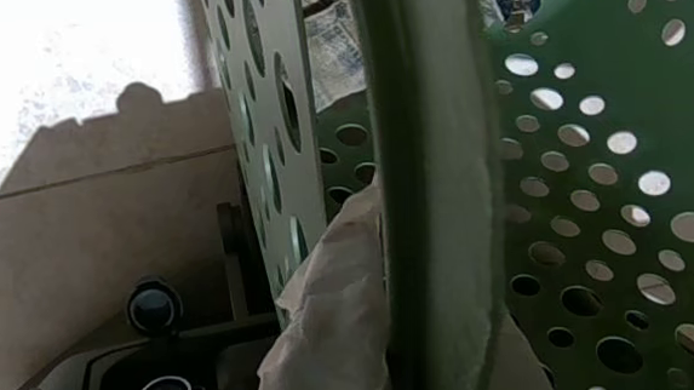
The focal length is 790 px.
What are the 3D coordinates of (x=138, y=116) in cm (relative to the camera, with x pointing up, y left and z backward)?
(4.9, 13.5, -51.2)

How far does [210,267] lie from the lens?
0.587 metres

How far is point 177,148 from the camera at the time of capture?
1.736ft

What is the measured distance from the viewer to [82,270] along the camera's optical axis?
566 mm

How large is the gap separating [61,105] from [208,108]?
9.2cm

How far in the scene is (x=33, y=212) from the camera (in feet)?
1.742

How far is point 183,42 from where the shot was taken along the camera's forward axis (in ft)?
1.614

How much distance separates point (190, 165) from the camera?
0.538 metres

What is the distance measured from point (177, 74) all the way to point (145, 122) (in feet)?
0.129

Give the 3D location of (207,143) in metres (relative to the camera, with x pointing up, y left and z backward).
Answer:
(0.034, 0.094, -0.532)

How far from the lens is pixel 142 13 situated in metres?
0.477

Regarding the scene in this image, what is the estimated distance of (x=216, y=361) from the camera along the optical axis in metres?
0.347

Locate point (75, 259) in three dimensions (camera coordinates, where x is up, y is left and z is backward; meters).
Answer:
(-0.047, 0.197, -0.559)

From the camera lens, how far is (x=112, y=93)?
50.0cm
